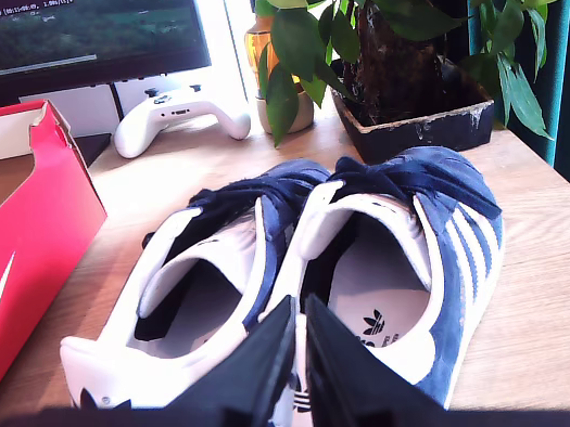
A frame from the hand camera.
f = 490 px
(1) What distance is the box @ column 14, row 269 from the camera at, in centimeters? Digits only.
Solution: 32.4
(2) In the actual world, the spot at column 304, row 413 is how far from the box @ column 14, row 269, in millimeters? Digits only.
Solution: 230
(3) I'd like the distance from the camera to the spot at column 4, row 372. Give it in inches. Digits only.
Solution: 11.9
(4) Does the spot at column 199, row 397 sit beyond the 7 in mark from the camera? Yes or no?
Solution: no
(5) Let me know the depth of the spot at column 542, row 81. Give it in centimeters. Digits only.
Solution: 51.9
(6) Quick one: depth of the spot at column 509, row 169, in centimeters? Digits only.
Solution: 40.6
